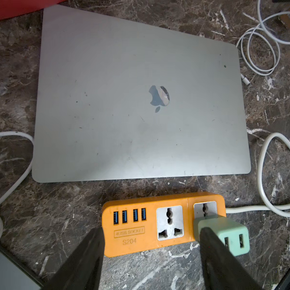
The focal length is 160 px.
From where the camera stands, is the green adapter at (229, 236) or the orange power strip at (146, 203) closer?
green adapter
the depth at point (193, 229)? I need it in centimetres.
19.8
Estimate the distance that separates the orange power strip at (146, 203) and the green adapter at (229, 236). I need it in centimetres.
9.0
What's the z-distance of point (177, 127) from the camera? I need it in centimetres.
23.1
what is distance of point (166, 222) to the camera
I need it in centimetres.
19.1
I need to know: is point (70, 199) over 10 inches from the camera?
no
